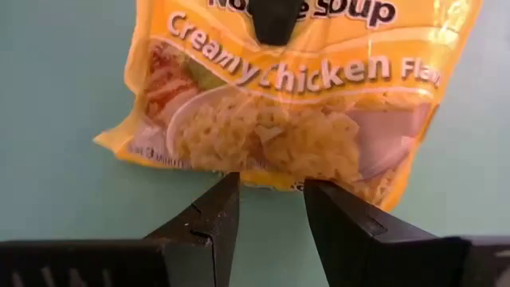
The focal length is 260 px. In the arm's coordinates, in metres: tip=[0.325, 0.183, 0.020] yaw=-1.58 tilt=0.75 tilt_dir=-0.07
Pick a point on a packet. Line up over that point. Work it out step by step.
Packet: pixel (312, 108)
Going straight down, the gripper lands at: (279, 188)
Offset right in the image ≈ 0.010 m
Offset up in the image ≈ 0.024 m
Image right, in the arm's axes = (cos(yaw), sin(yaw)) = (cos(-1.58), sin(-1.58)) = (-0.009, -1.000)
Image up, in the arm's axes = (-sin(yaw), cos(yaw)) = (1.000, -0.009)
Move = offset right * image right + offset up * image up = 0.010 * (-0.009, -1.000) + 0.024 * (1.000, -0.009) = (0.024, -0.010) m
Goal = tip + move = (0.325, 0.183) + (0.024, -0.010) = (0.349, 0.173) m
Length of the move = sqrt(0.024^2 + (-0.010)^2) = 0.026 m
Lined up before moving (within 0.02 m)? 0.026 >= 0.02, so no
